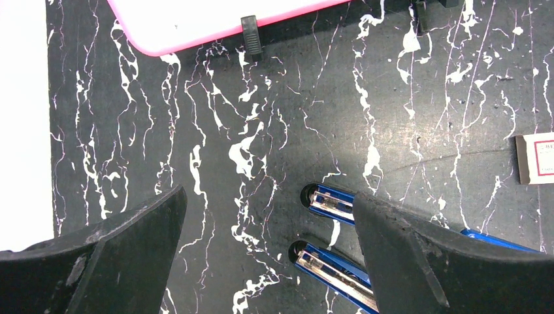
The camera sees the spot at (294,135) at a depth of 27.4 cm.
Subtracting the depth of the spot at (274,16) from that of the spot at (239,191) gives 5.6 cm.
From where the picture was taken, the spot at (320,171) is about 26.7 cm away.
Going straight from the spot at (320,171) to the spot at (318,186) covers 2.8 cm.
In this image, the depth of the spot at (397,134) is roughly 25.0 cm.
